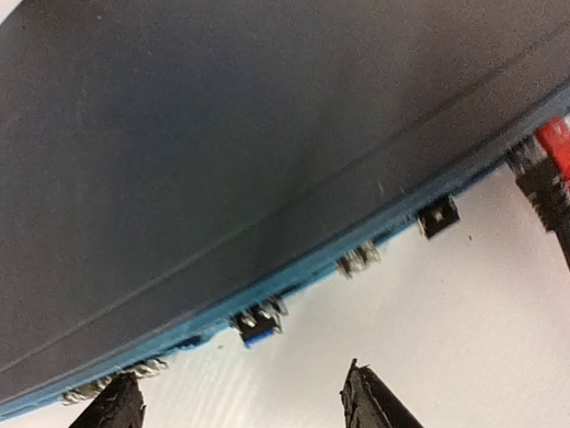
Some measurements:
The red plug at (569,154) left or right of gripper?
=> Right
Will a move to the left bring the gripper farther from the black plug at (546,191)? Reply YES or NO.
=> YES
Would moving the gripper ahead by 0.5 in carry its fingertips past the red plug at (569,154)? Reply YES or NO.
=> NO
